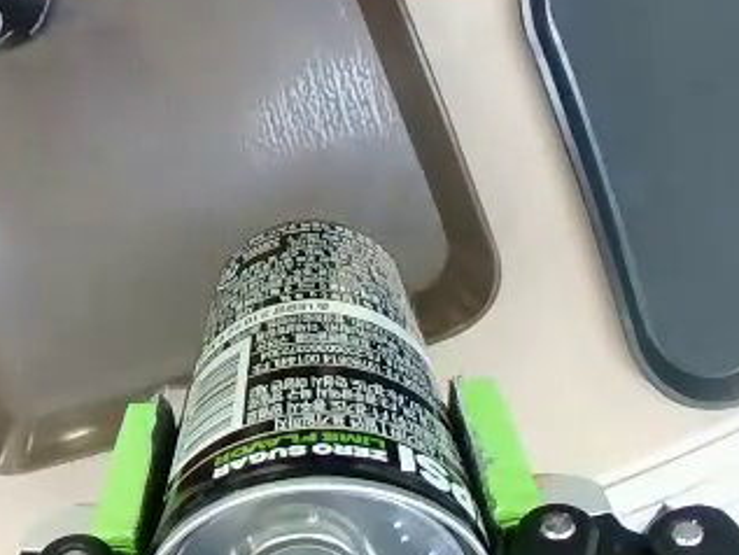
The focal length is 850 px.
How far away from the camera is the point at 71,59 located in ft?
1.234

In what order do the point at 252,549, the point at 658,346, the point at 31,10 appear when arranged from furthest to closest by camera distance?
the point at 658,346 → the point at 31,10 → the point at 252,549

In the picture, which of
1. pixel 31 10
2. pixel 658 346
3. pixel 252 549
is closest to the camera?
pixel 252 549

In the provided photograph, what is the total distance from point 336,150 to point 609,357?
0.175 meters

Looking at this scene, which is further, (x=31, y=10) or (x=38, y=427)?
(x=38, y=427)

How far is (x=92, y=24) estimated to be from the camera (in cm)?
37.2

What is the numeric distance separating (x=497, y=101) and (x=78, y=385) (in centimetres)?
25.4

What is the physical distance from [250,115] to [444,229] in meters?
0.106

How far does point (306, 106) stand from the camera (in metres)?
0.384

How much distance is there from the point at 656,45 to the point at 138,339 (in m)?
0.292

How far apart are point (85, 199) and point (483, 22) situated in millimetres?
209

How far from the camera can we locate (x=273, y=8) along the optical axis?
0.373 metres

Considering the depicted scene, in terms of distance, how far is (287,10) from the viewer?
0.373 m

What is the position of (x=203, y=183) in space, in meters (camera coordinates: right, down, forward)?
(-0.078, -0.044, 0.392)

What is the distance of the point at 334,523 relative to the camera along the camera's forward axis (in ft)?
0.383

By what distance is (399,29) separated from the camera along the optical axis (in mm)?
368

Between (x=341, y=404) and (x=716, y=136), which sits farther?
(x=716, y=136)

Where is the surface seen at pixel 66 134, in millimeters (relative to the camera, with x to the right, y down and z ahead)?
(-146, -68, 385)

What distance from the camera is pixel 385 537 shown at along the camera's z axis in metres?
0.117

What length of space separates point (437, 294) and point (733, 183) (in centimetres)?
16.0

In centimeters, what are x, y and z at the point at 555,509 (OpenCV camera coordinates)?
(2.8, 3.5, 12.2)

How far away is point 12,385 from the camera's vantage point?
41.7 cm
